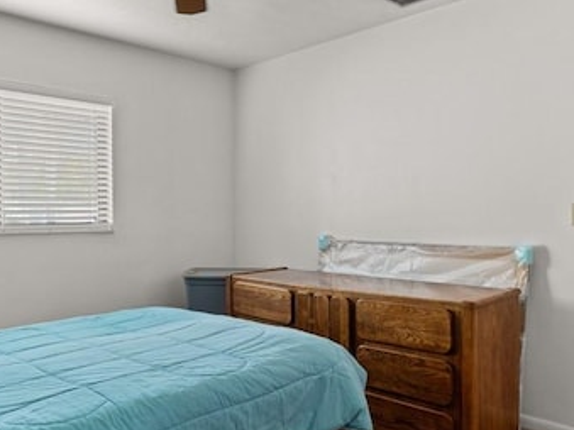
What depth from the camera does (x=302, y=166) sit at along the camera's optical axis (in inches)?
171

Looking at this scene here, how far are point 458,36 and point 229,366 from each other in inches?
95.0

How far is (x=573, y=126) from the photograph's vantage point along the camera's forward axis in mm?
2672

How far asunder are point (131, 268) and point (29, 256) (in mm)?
689

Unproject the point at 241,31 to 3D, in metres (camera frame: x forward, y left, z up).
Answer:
(3.97, 0.29, 1.27)

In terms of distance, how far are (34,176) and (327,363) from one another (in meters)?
2.82

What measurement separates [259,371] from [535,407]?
1839 mm

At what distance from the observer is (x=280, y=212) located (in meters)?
4.55

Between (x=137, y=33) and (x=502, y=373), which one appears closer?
(x=502, y=373)

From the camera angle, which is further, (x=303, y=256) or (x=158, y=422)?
(x=303, y=256)

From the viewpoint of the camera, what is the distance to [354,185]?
3.90m

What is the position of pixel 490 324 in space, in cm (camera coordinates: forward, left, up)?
(243, -95, -51)

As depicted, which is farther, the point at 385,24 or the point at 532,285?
the point at 385,24

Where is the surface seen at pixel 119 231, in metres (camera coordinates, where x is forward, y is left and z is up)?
(4.35, 1.21, -0.13)

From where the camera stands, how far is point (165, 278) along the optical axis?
4580 millimetres

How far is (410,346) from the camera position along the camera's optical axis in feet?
8.44

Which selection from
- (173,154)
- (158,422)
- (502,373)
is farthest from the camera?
(173,154)

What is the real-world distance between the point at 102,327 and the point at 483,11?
2.61m

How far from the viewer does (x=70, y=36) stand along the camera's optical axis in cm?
413

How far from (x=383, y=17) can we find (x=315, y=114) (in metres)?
0.94

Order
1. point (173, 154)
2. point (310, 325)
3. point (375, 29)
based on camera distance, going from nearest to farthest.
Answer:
point (310, 325) → point (375, 29) → point (173, 154)

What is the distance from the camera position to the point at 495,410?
8.07ft

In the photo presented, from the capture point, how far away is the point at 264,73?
470 cm
